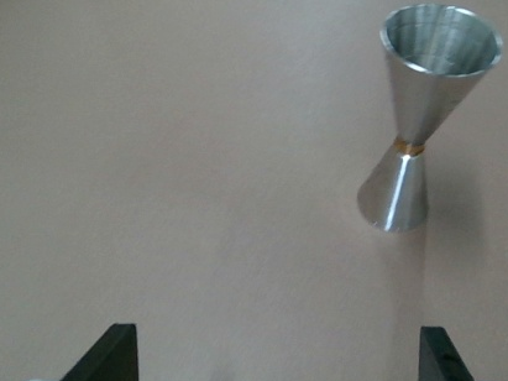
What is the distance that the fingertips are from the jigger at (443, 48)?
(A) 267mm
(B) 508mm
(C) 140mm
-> (C)
